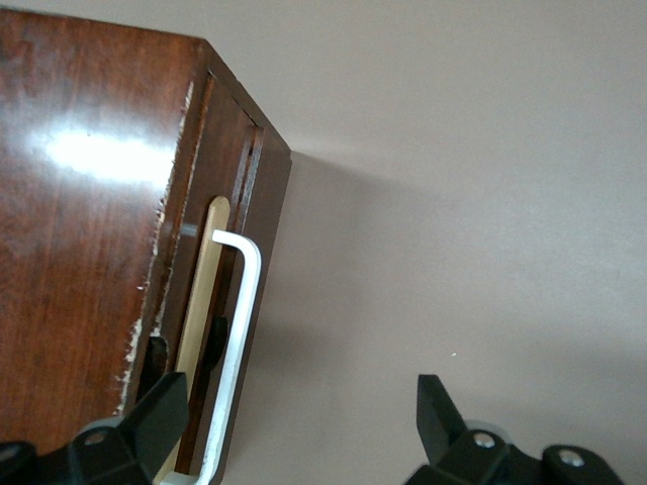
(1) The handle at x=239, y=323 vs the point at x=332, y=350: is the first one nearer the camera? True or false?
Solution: True
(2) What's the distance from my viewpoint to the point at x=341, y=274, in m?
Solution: 0.386 metres.
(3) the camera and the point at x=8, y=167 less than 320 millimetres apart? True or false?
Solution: True
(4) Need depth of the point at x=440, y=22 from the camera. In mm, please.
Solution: It's about 379 millimetres away.
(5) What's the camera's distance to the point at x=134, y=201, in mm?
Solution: Maybe 188 millimetres.
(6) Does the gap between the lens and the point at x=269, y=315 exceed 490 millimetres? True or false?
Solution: False
